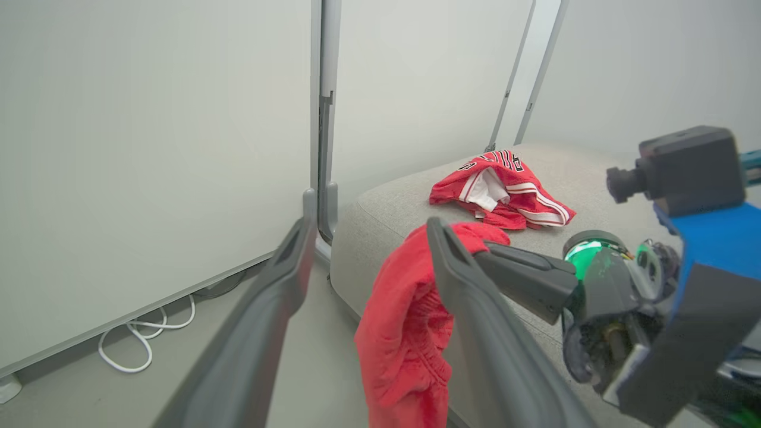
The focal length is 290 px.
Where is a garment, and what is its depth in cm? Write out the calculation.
Position in the image: (492, 185)
Edge pixels: (454, 171), (575, 213)
Size in the image = √((575 - 454)² + (213 - 171)²) = 128 px
True size ≈ 21.1 cm
Distance = focal length × true size / size in the image = 290 × 21.1 / 128 = 47.8 cm
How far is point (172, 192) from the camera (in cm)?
55.3
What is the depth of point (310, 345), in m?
0.655
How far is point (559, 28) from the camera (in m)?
1.180
